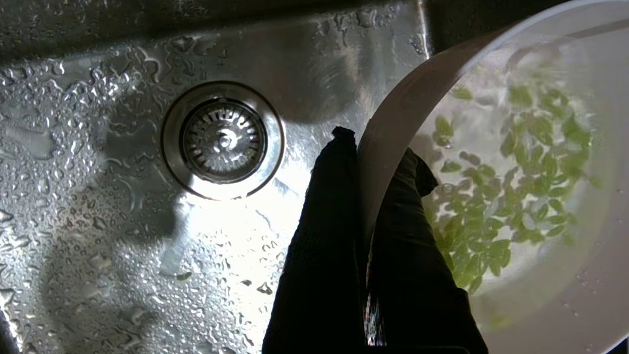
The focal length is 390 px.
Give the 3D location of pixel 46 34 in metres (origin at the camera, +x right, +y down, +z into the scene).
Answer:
(-0.204, -0.108, 0.298)

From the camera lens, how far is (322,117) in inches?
15.65

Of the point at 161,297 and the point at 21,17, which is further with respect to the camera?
the point at 161,297

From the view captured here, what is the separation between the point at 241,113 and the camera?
379mm

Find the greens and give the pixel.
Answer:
(505, 187)

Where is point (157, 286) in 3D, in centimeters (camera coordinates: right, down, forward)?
(-15.8, 11.0, 39.2)

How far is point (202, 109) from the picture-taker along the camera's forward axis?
36.8 centimetres

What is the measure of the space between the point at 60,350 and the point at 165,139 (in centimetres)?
23.0

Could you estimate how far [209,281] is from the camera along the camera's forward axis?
405mm

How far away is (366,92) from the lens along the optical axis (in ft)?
1.32

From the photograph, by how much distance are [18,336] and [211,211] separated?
0.21 m

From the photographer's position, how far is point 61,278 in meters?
0.36

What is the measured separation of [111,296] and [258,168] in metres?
0.19

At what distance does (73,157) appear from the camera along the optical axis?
345mm

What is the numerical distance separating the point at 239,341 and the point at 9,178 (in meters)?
0.27

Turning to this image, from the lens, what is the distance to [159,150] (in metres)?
0.36

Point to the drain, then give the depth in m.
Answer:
(222, 140), 0.380 m
